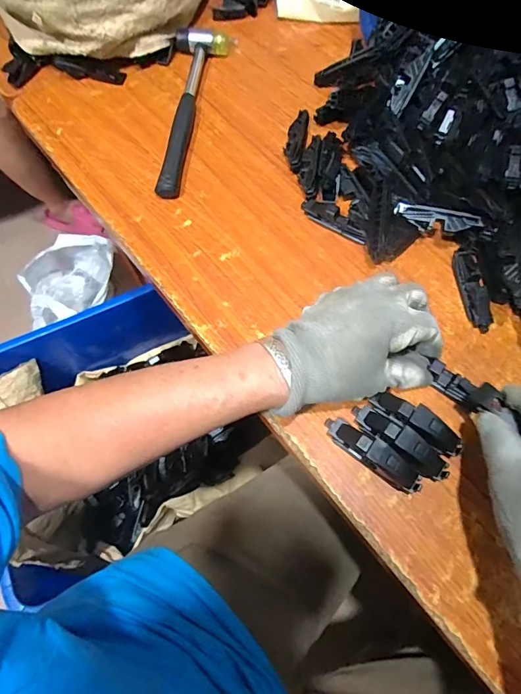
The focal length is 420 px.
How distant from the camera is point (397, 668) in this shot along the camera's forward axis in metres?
0.41

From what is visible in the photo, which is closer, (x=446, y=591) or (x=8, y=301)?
(x=446, y=591)

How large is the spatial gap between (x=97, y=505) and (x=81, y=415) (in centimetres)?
54.8

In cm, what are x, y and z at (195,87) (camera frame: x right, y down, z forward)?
(-7.5, -29.8, 48.5)

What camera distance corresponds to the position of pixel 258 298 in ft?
1.29

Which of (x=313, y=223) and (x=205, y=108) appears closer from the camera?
(x=313, y=223)

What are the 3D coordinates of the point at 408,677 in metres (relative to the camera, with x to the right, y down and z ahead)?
(0.139, 0.311, 0.398)

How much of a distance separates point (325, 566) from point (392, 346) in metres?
0.24

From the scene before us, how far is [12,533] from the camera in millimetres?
255

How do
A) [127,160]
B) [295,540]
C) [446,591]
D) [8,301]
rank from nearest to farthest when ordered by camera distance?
[446,591] < [295,540] < [127,160] < [8,301]

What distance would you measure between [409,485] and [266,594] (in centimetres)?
17.9

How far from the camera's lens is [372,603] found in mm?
776

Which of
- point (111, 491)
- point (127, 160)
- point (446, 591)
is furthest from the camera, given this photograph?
point (111, 491)

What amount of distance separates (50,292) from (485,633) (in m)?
0.94

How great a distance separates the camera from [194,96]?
0.48 metres

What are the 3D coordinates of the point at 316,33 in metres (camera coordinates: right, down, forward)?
(0.071, -0.393, 0.531)

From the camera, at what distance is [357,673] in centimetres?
41.8

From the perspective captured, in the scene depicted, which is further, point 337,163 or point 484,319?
point 337,163

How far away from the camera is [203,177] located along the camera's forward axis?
448 millimetres

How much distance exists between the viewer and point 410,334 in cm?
30.6

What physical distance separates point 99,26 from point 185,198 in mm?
220

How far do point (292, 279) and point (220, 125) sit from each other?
0.715ft

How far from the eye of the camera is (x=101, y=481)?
0.972 feet
